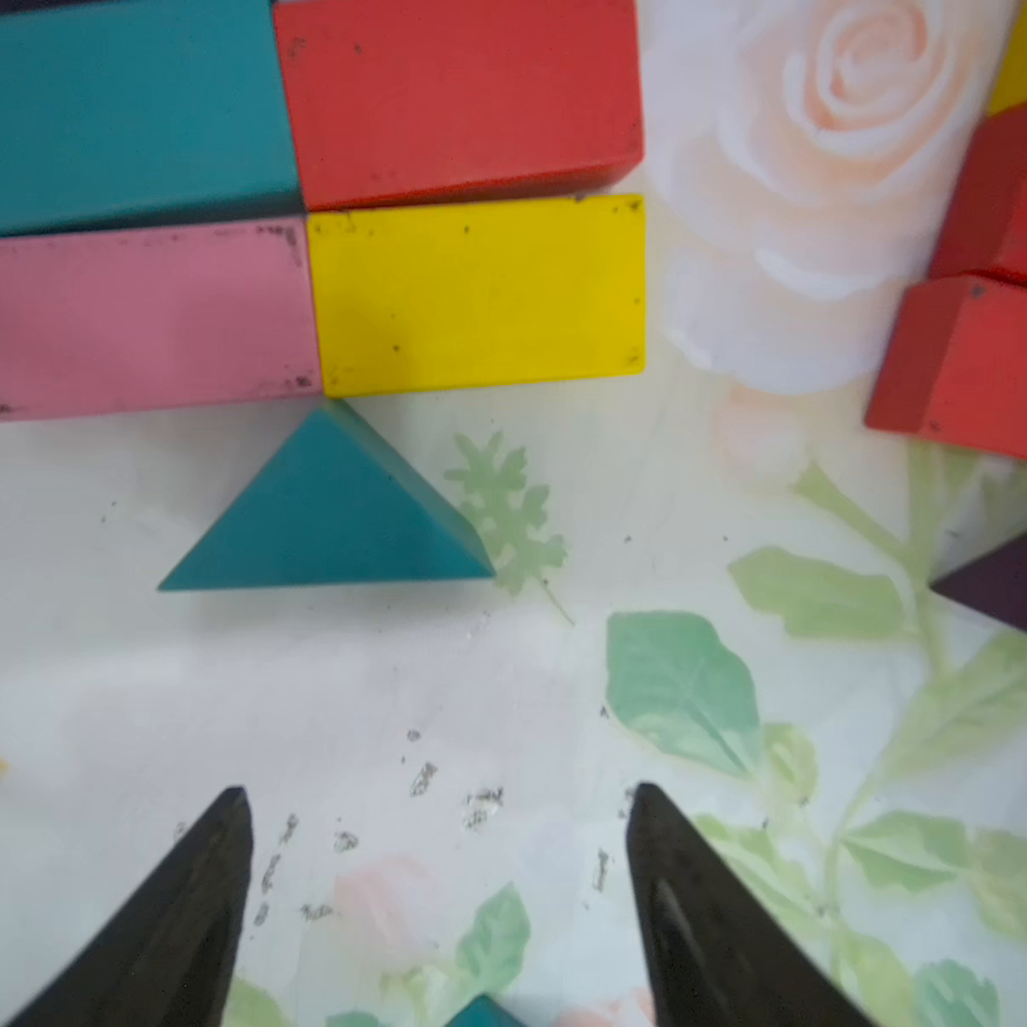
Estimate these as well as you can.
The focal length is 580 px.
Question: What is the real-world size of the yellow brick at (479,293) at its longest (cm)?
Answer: 6.0

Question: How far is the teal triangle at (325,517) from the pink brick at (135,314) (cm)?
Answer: 4.8

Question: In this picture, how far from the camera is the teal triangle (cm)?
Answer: 9.5

